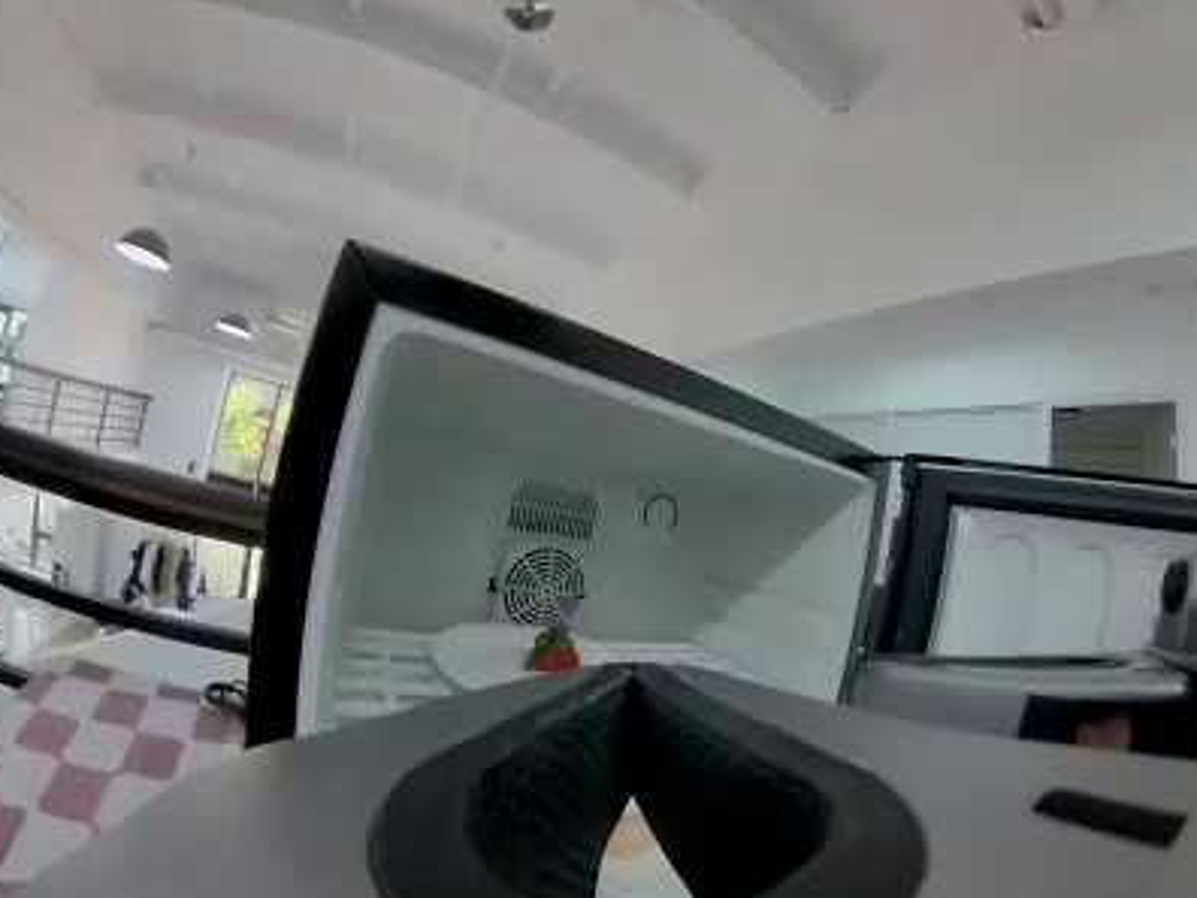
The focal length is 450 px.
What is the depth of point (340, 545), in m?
0.162
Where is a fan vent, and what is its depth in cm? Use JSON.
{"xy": [542, 591], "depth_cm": 40.5}
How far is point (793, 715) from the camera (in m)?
0.078
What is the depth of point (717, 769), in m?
0.075
